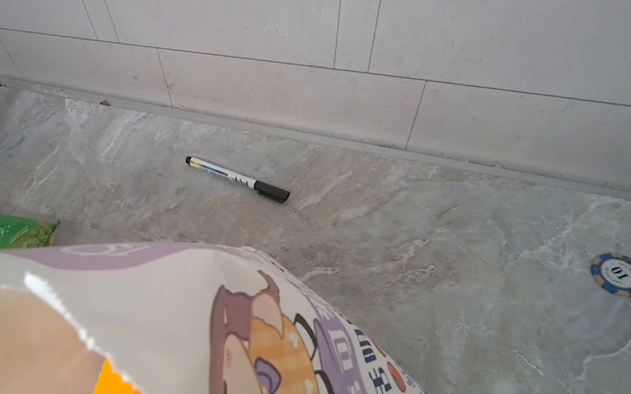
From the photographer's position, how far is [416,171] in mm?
493

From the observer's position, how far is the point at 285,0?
17.40 inches

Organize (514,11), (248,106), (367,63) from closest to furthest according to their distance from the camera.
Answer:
(514,11) → (367,63) → (248,106)

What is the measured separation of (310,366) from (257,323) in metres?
0.027

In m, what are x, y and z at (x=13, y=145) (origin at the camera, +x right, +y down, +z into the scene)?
(-0.444, -0.076, 0.507)

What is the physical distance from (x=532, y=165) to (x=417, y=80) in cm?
16.2

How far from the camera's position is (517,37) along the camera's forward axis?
0.428m

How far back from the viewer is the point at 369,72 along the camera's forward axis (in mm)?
481

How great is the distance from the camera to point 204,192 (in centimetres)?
46.4

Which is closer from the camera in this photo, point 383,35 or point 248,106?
point 383,35

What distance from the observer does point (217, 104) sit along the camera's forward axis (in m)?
0.563

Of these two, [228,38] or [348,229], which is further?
[228,38]

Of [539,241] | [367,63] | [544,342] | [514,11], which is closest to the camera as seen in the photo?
[544,342]

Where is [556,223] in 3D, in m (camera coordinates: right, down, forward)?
(0.228, 0.030, 0.457)

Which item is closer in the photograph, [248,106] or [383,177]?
[383,177]

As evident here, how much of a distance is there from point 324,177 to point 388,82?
0.116 metres

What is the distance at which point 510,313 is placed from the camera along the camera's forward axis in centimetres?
39.6

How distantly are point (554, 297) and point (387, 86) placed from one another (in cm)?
25.4

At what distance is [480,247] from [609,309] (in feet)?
0.348

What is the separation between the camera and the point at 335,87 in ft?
1.648

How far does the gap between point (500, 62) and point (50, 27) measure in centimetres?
56.9

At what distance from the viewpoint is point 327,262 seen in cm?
41.6

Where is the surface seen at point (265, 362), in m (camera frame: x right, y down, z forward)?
(-0.015, 0.047, 0.114)
